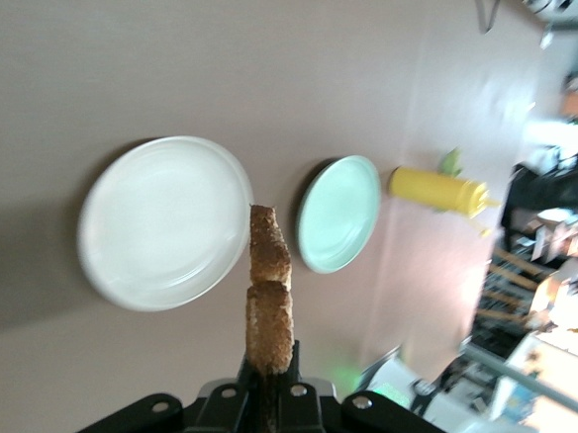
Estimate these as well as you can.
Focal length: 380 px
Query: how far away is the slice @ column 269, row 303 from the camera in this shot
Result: 5.7 in
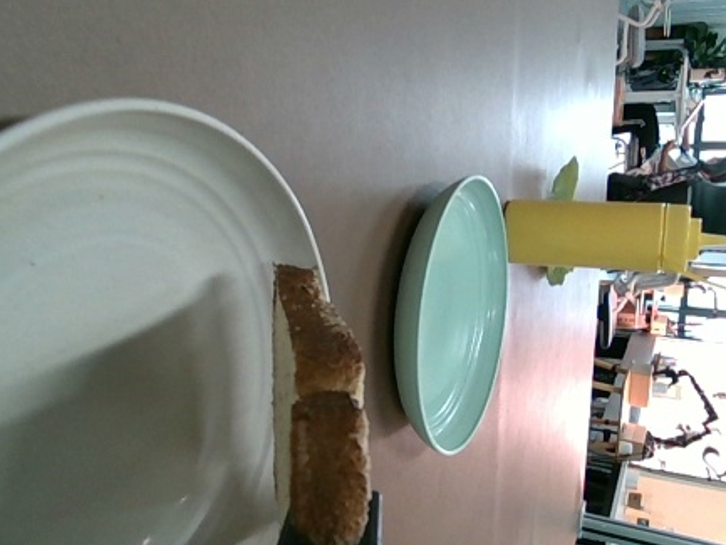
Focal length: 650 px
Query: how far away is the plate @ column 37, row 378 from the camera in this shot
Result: 6.7 in
